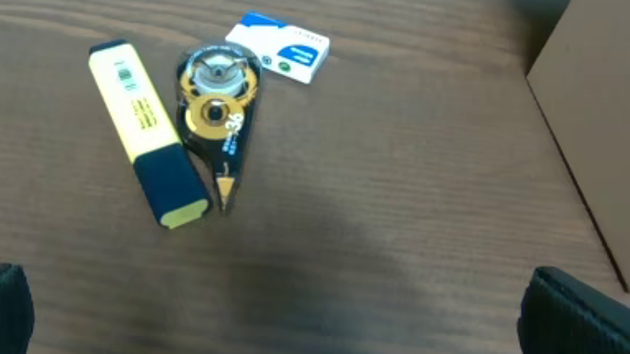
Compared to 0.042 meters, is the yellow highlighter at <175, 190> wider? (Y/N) N
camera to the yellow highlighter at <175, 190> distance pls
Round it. Depth: 9 inches.
